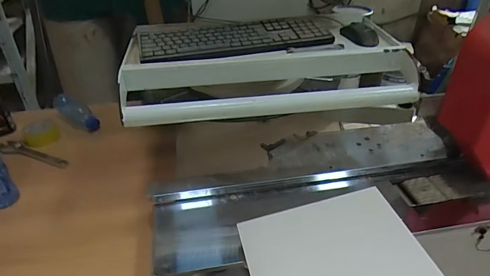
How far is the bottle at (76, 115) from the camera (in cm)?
115.0
